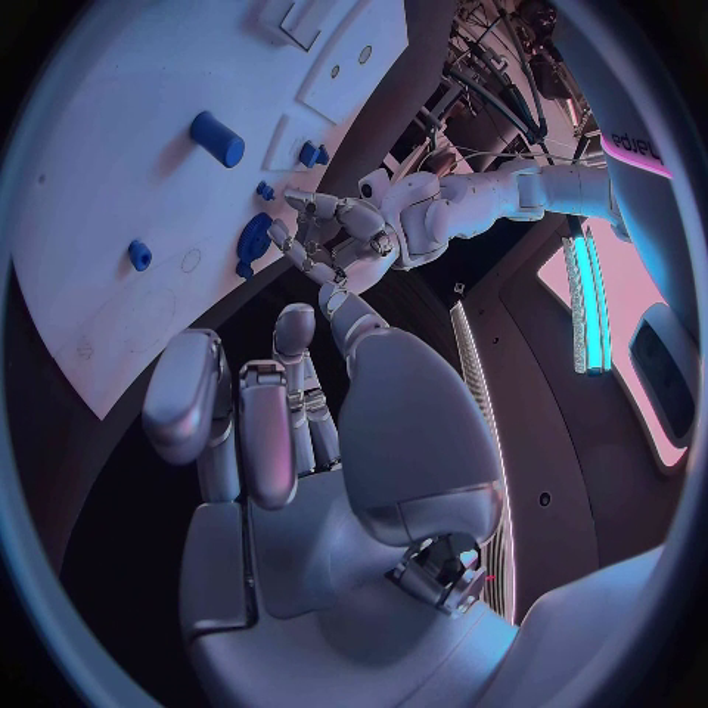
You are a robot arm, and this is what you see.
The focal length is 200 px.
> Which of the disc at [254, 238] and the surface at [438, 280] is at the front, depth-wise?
The disc at [254, 238]
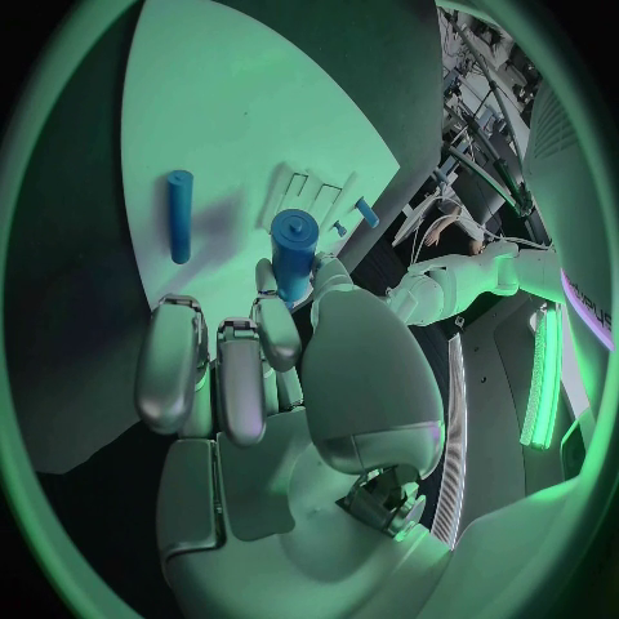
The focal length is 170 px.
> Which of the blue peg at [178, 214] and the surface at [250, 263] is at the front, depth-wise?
The blue peg at [178, 214]
